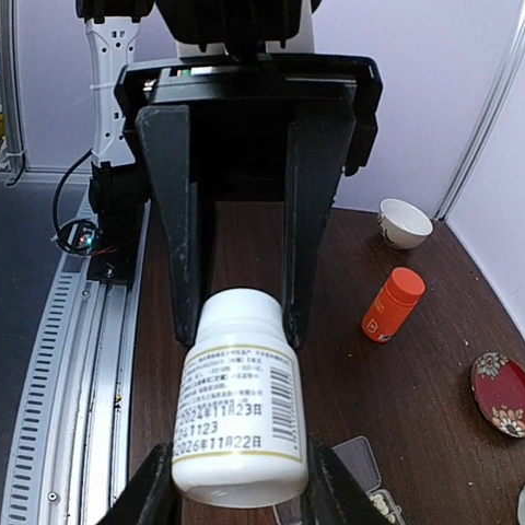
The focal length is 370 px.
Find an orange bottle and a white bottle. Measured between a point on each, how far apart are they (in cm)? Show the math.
Orange bottle: at (403, 289), depth ≈ 44.4 cm
White bottle: at (241, 448), depth ≈ 6.9 cm
Difference across the image ≈ 21.5 cm
Depth difference = 44.4 - 6.9 = 37.5 cm
Total distance = √(difference across the image² + depth difference²) = √(21.5² + 37.5²) = 43.2 cm
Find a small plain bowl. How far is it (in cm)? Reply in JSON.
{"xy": [398, 226], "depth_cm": 64.3}
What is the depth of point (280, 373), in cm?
8.7
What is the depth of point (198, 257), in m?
0.113
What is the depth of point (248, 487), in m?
0.069
